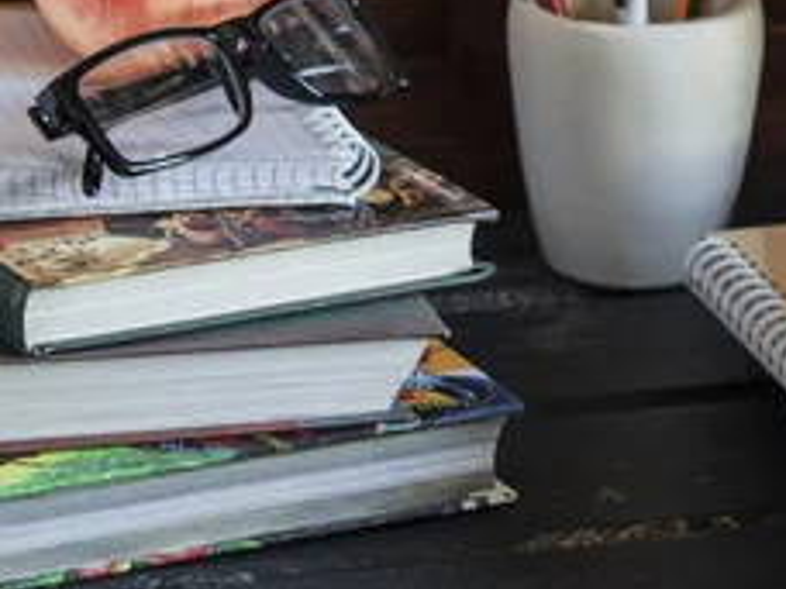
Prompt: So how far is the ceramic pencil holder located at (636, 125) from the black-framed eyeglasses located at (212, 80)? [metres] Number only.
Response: 0.17

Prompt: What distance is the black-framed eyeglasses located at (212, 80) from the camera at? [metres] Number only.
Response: 1.21

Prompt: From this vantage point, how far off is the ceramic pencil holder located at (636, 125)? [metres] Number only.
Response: 1.33

